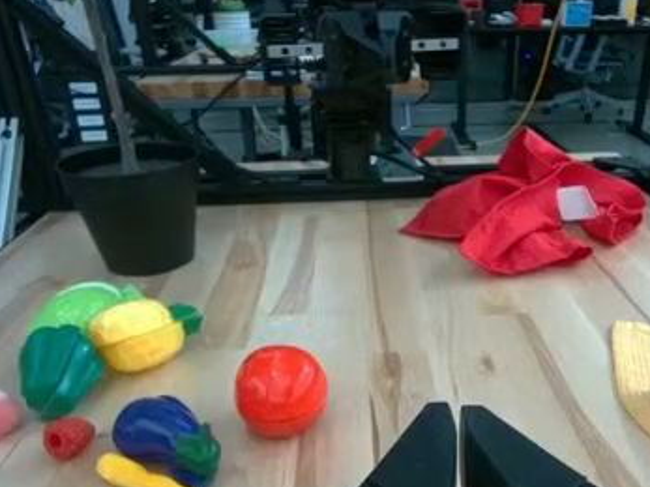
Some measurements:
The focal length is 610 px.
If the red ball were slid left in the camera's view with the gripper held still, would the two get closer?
No.
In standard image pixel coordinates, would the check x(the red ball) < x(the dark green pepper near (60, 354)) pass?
No.
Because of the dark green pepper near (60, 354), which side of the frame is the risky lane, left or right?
Left.
